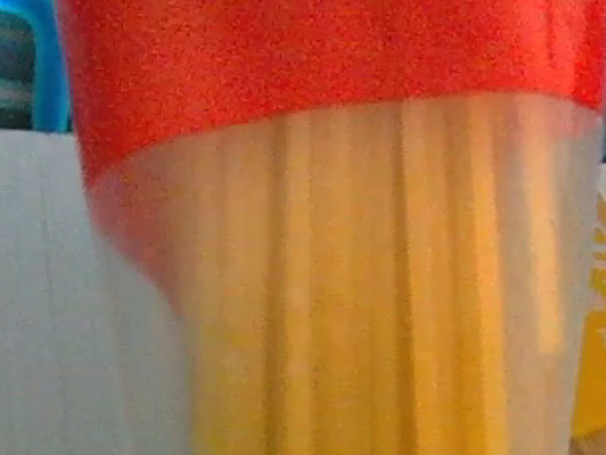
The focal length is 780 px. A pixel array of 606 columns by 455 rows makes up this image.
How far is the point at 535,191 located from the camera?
62 mm

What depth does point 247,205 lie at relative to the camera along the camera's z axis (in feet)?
0.192

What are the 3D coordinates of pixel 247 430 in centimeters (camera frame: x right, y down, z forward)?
(-0.4, 1.5, 5.8)

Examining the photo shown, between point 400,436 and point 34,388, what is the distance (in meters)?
0.130

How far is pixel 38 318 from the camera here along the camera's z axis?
0.590ft

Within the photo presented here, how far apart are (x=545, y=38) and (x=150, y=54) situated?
0.031 metres

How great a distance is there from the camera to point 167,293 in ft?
0.198

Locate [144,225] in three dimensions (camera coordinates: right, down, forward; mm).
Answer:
(-12, 0, 61)

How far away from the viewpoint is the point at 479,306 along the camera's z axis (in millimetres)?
59

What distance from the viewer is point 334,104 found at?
0.192 feet

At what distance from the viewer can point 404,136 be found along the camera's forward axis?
5.9cm

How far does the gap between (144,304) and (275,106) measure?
0.019m

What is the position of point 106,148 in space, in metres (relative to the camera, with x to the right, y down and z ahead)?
(-0.015, -0.006, 0.062)

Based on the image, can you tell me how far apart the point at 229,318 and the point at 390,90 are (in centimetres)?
2.1

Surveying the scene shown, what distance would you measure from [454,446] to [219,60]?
34mm

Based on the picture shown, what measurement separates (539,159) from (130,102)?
0.106 ft

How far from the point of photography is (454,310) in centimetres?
5.8

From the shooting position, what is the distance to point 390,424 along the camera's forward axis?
5.7 centimetres
